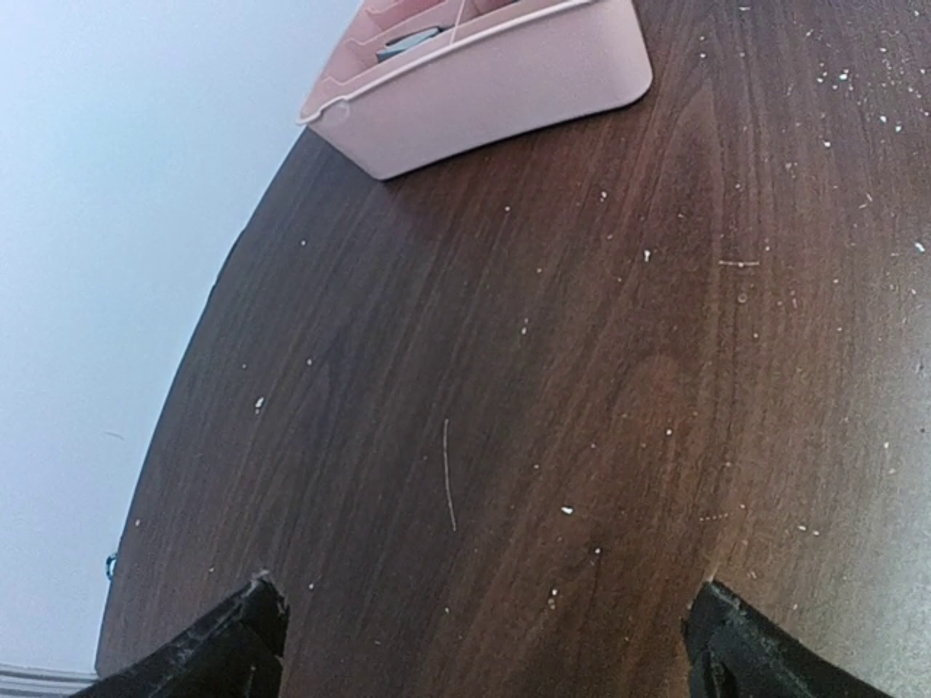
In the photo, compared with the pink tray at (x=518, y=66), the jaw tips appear lower.
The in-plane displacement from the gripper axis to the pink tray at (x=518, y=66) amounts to 1.9 centimeters right and 14.0 centimeters up.
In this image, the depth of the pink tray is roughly 24.2 centimeters.
